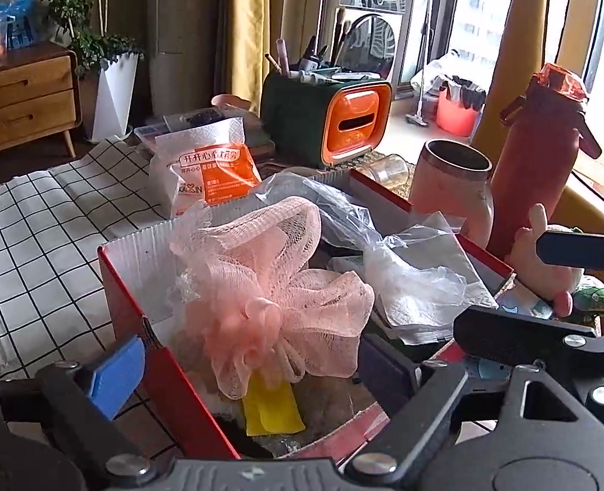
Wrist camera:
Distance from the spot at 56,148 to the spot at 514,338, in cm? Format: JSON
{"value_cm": 181.9}
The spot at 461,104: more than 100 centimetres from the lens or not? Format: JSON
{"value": true}
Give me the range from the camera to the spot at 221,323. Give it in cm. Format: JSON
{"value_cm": 23.2}
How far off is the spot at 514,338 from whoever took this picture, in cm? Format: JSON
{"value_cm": 12.7}
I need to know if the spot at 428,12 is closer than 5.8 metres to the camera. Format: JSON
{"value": true}
